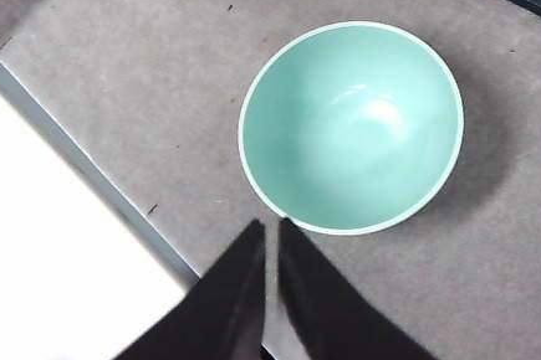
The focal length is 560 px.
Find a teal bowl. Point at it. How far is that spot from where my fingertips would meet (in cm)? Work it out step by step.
Where the fingertips would meet: pixel (273, 237), depth ≈ 12.3 cm
Teal bowl: pixel (350, 126), depth ≈ 35.3 cm
Ahead = object depth - fingertip depth = 35.3 - 12.3 = 23.0 cm
Right of the fingertips ≈ 5.0 cm
Down from the fingertips ≈ -1.5 cm
Straight-line distance = √(ahead² + right² + down²) = √(23.0² + 5.0² + (-1.5)²) = 23.6 cm
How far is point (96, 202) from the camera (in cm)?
39.7
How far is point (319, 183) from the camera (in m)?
0.341
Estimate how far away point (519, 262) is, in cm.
29.3
